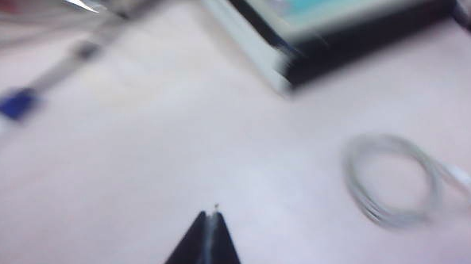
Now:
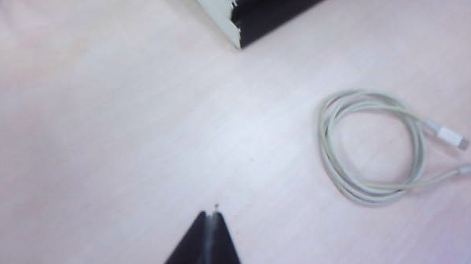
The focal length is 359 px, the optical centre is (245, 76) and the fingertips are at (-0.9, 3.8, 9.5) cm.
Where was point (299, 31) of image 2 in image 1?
[334, 88]
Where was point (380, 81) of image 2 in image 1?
[402, 131]
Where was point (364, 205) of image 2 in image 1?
[384, 226]
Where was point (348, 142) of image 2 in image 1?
[373, 174]
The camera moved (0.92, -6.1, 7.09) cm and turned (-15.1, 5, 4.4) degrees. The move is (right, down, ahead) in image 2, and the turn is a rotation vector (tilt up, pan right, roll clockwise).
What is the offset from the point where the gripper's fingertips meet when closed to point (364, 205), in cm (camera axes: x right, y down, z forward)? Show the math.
Match in image 1: (384, 226)
Lens distortion: small
With the camera's turn undone = (384, 226) rotated by (15.1, -5, -4.4) degrees = (348, 112)
Disparity in y = 112 − 205 = -93 px
Pixels from centre = 112 − 76 = 36 px
Depth = (focal length × move down − pixels from centre × move ahead) / disparity = (359 × (-6.1) − 36 × 7.09) / (-93) = (-2189.9 − 255.24) / (-93) = -2445.14 / (-93) = 26.3 cm
Right of the camera = (x − centre x) × depth / focal length = (364 − 245) × 26.3 / 359 = 8.7 cm
Down from the camera = (y − centre y) × depth / focal length = (205 − 76) × 26.3 / 359 = 9.5 cm
Offset = (right, down, depth) − fingertips = (8.7, 9.5, 26.3) − (-0.9, 3.8, 9.5) = (9.6, 5.7, 16.8) cm
Between the fingers? no
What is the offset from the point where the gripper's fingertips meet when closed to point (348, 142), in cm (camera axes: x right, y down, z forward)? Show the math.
Match in image 1: (373, 174)
Lens distortion: small
With the camera's turn undone = (373, 174) rotated by (15.1, -5, -4.4) degrees = (338, 68)
Disparity in y = 68 − 142 = -74 px
Pixels from centre = 68 − 76 = -8 px
Depth = (focal length × move down − pixels from centre × move ahead) / disparity = (359 × (-6.1) − (-8) × 7.09) / (-74) = (-2189.9 − (-56.72)) / (-74) = -2133.18 / (-74) = 28.8 cm
Right of the camera = (x − centre x) × depth / focal length = (348 − 245) × 28.8 / 359 = 8.3 cm
Down from the camera = (y − centre y) × depth / focal length = (142 − 76) × 28.8 / 359 = 5.3 cm
Offset = (right, down, depth) − fingertips = (8.3, 5.3, 28.8) − (-0.9, 3.8, 9.5) = (9.2, 1.5, 19.3) cm
Between the fingers? no
